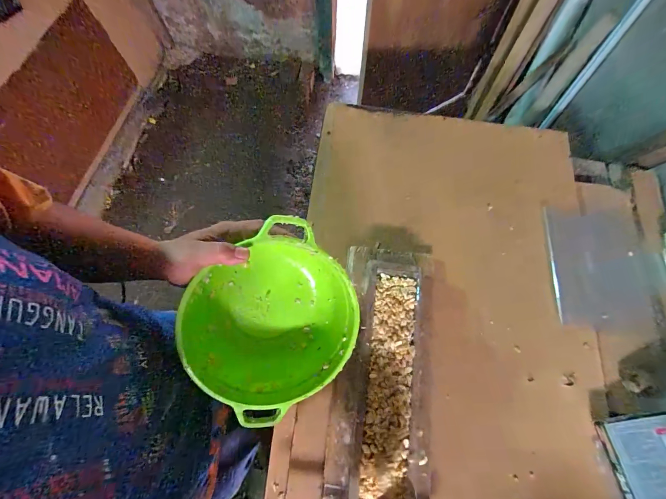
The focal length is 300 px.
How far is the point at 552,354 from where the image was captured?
51.5 cm

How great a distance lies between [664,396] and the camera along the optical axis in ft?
1.65

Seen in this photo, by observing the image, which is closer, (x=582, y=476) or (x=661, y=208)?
(x=582, y=476)

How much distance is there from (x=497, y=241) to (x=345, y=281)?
370 mm

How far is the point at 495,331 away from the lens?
528 mm

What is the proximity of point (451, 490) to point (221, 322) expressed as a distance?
0.42 meters

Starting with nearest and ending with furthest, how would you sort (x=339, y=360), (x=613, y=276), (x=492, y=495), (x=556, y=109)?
(x=339, y=360) < (x=492, y=495) < (x=613, y=276) < (x=556, y=109)

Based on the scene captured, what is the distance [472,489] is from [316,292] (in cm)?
37.4

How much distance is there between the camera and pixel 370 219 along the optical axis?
0.60 meters

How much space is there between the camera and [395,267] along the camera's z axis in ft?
1.62

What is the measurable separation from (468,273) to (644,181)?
1.429ft

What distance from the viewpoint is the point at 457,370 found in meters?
0.50

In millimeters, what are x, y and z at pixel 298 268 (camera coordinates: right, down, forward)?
(-51, 27, 441)

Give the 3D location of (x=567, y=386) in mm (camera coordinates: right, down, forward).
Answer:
(388, 228, 503)

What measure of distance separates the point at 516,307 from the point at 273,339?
1.424ft

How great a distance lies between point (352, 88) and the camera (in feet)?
6.42

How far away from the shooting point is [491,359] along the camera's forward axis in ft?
1.68

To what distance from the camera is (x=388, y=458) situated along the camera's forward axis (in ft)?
1.33

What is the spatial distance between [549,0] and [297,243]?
4.031 feet

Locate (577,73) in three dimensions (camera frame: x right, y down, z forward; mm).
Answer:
(727, -523, 903)

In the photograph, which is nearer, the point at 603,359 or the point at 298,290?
the point at 298,290

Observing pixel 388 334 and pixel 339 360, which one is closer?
pixel 339 360

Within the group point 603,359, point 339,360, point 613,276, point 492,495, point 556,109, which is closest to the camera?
point 339,360
